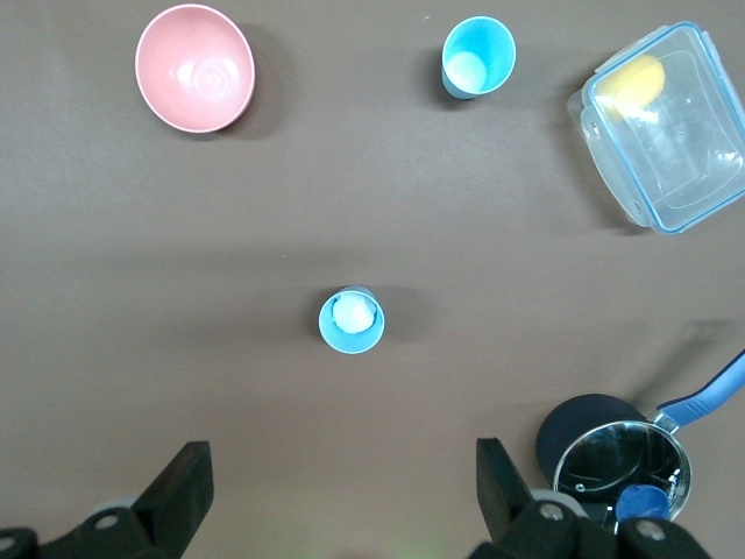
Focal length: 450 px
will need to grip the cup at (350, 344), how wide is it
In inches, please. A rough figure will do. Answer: I'd say 3 inches.
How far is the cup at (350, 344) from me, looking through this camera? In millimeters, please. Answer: 566 millimeters from the camera.
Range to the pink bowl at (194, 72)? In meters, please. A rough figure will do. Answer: 0.54 meters from the camera.
